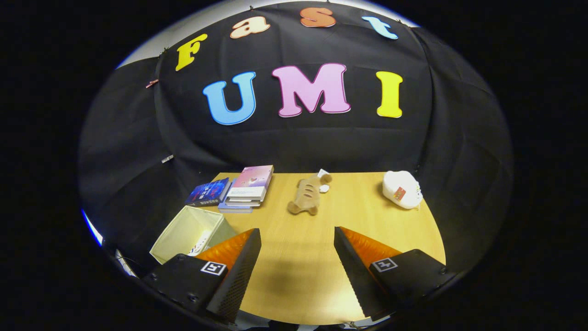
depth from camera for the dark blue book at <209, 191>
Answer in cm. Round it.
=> 64
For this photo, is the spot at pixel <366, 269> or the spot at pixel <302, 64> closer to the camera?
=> spot at pixel <366, 269>
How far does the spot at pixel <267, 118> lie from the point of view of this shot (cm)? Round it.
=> 71
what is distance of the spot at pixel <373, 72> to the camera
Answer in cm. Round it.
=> 49
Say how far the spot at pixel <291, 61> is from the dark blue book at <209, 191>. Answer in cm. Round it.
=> 82
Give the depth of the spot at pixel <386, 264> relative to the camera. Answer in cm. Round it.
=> 6
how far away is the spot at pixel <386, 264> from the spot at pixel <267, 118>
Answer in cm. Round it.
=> 78
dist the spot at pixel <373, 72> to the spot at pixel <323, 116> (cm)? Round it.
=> 38
